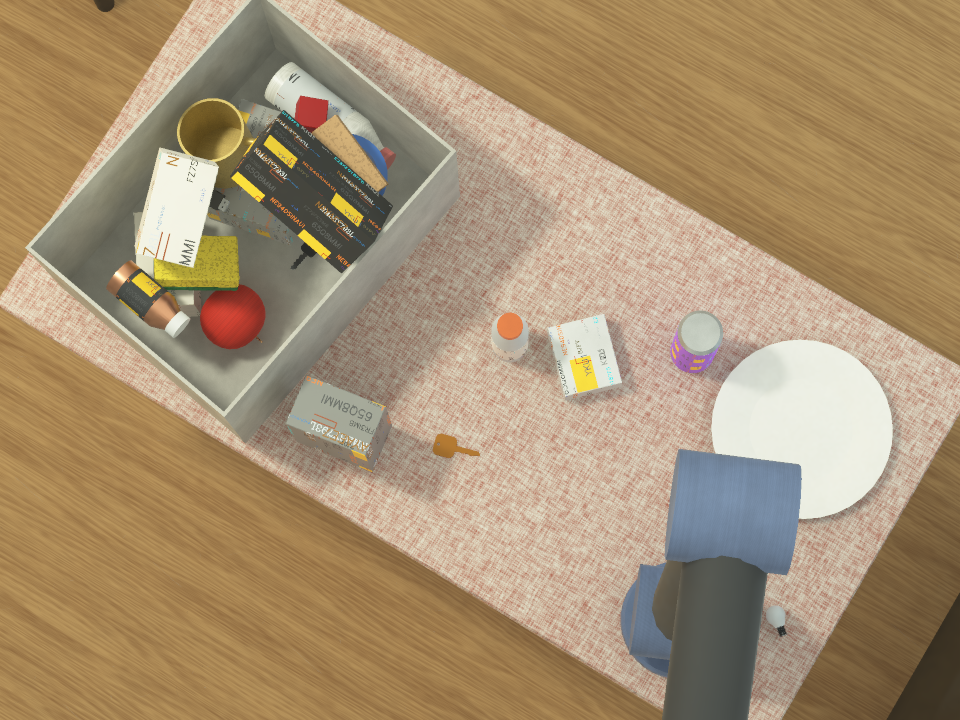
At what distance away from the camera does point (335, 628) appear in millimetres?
3522

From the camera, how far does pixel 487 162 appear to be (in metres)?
2.98

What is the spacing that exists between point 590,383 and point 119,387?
95.8cm

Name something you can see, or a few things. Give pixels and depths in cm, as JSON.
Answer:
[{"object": "key", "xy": [450, 447], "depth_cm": 291.7}, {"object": "box", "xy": [339, 423], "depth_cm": 277.2}]

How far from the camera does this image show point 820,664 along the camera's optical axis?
11.499 ft

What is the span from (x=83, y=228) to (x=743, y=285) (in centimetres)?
79.6

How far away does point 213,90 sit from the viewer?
2908 mm

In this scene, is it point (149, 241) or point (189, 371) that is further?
point (189, 371)

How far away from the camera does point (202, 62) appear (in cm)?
279.7

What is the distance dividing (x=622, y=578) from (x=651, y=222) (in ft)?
1.43

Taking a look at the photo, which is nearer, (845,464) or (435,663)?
(845,464)

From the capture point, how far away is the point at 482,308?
2.95 meters

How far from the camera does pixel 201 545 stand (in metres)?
3.54

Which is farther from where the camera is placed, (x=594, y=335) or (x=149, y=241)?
(x=594, y=335)

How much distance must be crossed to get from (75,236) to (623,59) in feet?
3.63

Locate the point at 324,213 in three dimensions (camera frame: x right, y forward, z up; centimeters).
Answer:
(-17.3, 270.4, 16.3)

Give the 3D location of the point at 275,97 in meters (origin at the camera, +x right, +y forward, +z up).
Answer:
(-0.243, 2.878, 0.311)

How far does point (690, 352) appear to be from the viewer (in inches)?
110.38
